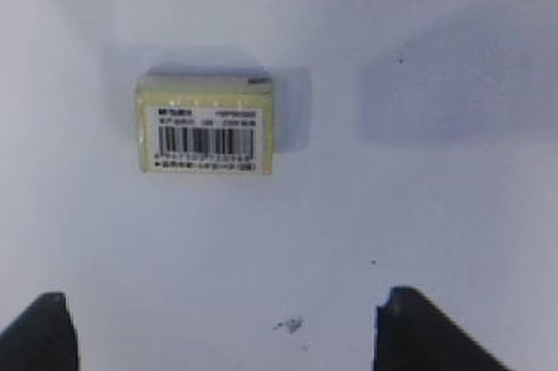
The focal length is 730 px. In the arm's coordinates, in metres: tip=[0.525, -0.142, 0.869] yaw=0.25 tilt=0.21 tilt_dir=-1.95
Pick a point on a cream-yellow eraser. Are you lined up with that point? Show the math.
Cream-yellow eraser: pixel (202, 124)
Spot straight below the gripper: (247, 126)
Error right in the image ≈ -0.010 m
Error up in the image ≈ 0.000 m
Image right, in the arm's axes = (cos(yaw), sin(yaw)) = (cos(0.25), sin(0.25)) = (0.969, 0.247)
Image up, in the arm's axes = (-sin(yaw), cos(yaw)) = (-0.247, 0.969)
Move = error right × image right + error up × image up = -0.010 × (0.969, 0.247) + 0.000 × (-0.247, 0.969) = (-0.010, -0.002) m
Target = tip + move = (0.525, -0.142) + (-0.010, -0.002) = (0.515, -0.144) m
Length of the move = √((-0.010)² + (-0.002)²) = 0.010 m
Lined up (within 0.02 m)? 0.010 < 0.02, so yes
